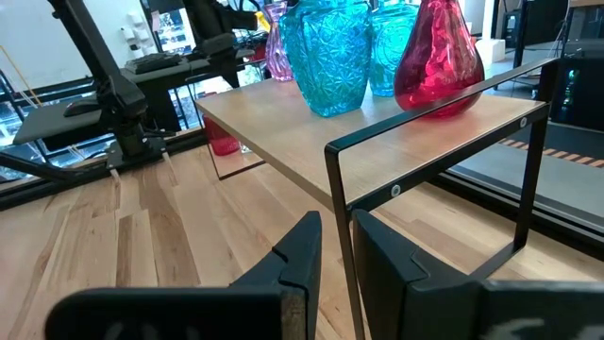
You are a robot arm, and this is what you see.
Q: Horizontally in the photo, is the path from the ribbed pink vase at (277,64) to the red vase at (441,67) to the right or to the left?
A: Right
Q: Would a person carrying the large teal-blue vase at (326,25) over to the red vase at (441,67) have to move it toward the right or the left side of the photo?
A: Right
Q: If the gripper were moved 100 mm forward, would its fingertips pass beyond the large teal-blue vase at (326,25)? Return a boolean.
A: False
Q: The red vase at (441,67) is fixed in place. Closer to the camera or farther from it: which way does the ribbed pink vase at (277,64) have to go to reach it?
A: Closer
